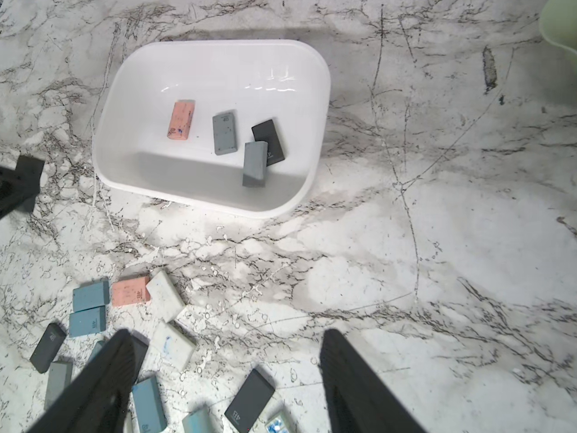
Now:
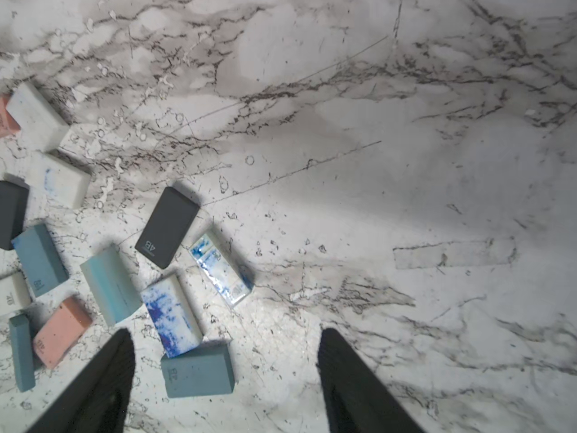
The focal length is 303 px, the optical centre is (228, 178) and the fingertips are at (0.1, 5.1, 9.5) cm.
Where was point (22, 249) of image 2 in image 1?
[137, 395]
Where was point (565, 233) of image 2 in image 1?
out of view
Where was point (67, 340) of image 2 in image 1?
out of view
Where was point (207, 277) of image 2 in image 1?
out of view
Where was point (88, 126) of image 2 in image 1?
[198, 308]
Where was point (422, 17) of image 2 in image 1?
[433, 285]
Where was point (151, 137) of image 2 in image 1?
[243, 326]
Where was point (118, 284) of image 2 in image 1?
out of view
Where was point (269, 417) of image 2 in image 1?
out of view
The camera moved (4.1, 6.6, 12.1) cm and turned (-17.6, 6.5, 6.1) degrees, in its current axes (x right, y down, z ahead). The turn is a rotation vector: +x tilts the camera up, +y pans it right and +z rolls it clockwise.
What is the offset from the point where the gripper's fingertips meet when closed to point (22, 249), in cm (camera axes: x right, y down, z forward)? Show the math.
Match in image 1: (137, 395)
Lens distortion: small
Without the rotation = (137, 395) rotated by (17.6, -6.5, -6.1) degrees = (132, 290)
Parallax in x = 132 - 22 = 110 px
Pixels from centre = 132 - 228 = -96 px
Depth = (focal length * move right - pixels from centre * move ahead) / parallax = (303 * 4.1 - (-96) * 12.1) / 110 = (1242.3 - (-1161.6)) / 110 = 2403.9 / 110 = 21.9 cm
Right of the camera ≈ -15.0 cm
Down from the camera ≈ 4.8 cm
Offset = (right, down, depth) - fingertips = (-15.0, 4.8, 21.9) - (0.1, 5.1, 9.5) = (-15.1, -0.3, 12.4) cm
Between the fingers? no
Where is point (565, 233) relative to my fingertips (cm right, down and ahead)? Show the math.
Match in image 1: out of view, so can't triangulate
Depth by eye ≈ 15.3 cm
Right of the camera ≈ 17.1 cm
Down from the camera ≈ 2.6 cm
Offset = (right, down, depth) - fingertips = (17.1, 2.6, 15.3) - (0.1, 5.1, 9.5) = (17.0, -2.5, 5.8) cm
Between the fingers? no
